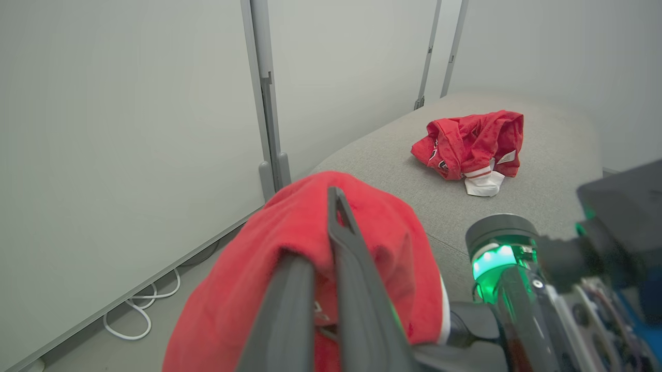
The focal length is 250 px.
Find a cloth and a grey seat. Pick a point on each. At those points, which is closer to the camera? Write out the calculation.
Cloth: at (474, 140), depth ≈ 45.4 cm
Grey seat: at (559, 155), depth ≈ 56.8 cm
Depths: 45.4 < 56.8
Closer to the camera: cloth
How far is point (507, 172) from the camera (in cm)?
48.9
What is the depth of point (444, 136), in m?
0.47
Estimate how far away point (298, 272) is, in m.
0.07
